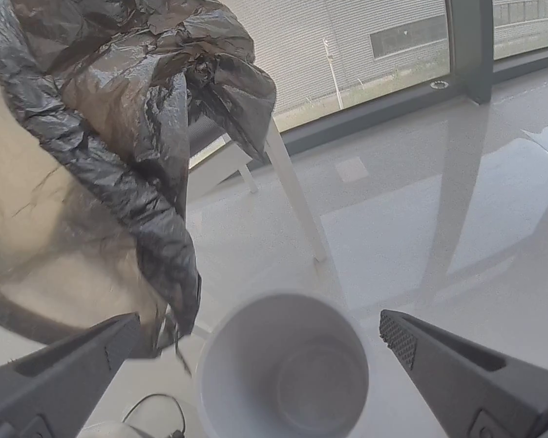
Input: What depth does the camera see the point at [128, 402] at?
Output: ~52.7 cm
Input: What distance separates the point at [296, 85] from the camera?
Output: ~82.3 cm
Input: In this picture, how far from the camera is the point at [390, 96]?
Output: ~85.1 cm
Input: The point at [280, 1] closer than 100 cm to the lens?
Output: yes
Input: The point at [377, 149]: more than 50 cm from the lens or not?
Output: yes
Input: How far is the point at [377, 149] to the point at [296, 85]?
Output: ~36.1 cm
